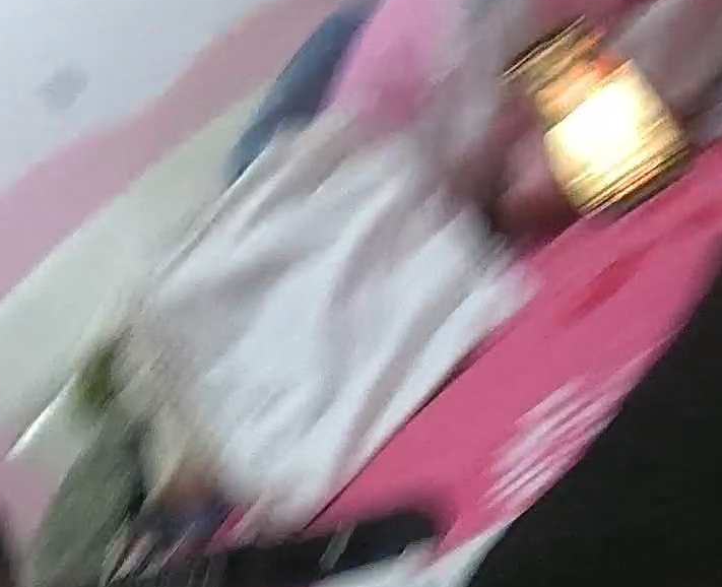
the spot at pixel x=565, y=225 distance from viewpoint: 56 cm.
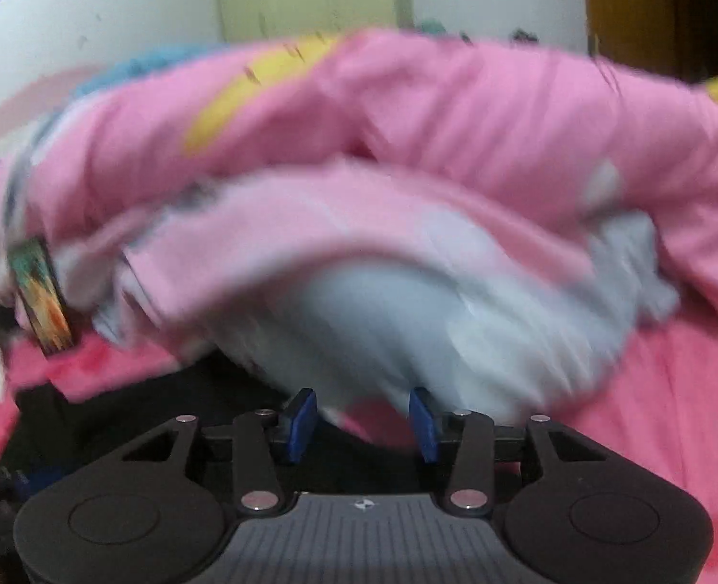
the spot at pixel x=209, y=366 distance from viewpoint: 24 cm.
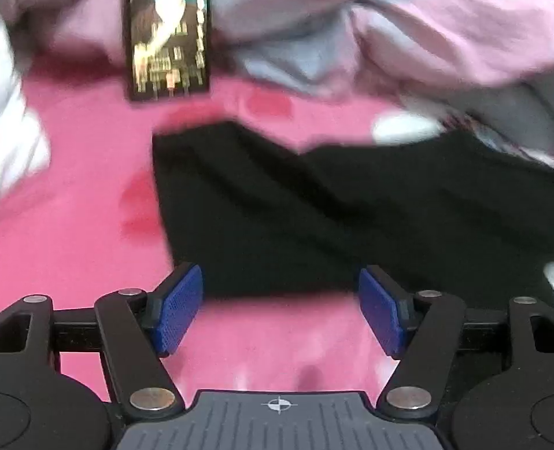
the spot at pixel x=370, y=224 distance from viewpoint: 27 cm.
